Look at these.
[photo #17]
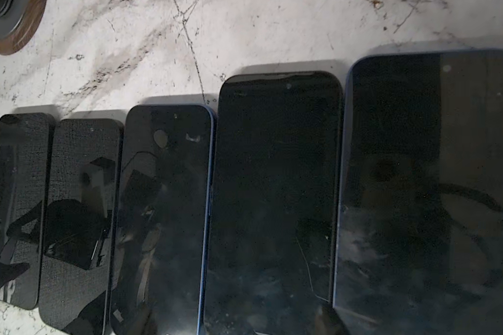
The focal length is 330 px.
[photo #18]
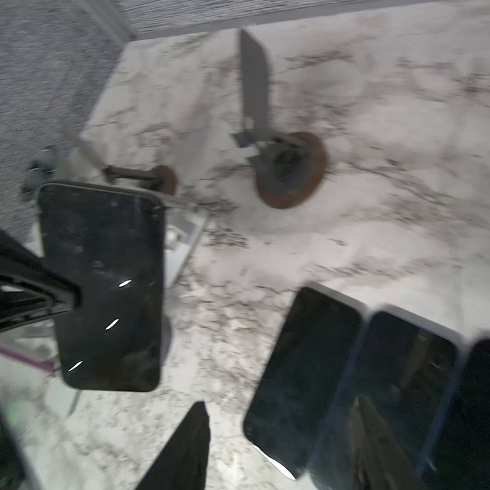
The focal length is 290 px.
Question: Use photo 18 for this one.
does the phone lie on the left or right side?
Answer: Right

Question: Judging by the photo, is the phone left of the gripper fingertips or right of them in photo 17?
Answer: Left

